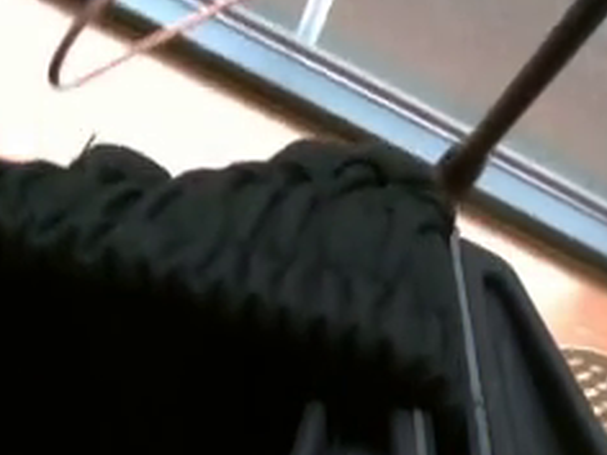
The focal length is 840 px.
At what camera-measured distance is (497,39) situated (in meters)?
1.32

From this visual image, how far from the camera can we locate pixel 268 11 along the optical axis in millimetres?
1485

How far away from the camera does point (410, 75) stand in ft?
4.83

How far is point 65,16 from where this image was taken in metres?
1.51

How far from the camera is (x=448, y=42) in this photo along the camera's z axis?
4.502 feet

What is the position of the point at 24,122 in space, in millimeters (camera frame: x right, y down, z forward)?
(-453, -169, 1423)

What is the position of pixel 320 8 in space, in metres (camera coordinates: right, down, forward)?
(0.032, -0.361, 1.429)

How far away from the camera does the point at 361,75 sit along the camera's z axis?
4.980 ft

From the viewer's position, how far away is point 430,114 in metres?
1.52

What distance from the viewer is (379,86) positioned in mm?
1519

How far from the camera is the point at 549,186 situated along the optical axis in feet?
5.02

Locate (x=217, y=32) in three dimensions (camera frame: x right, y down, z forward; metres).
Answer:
(-0.145, -0.335, 1.496)
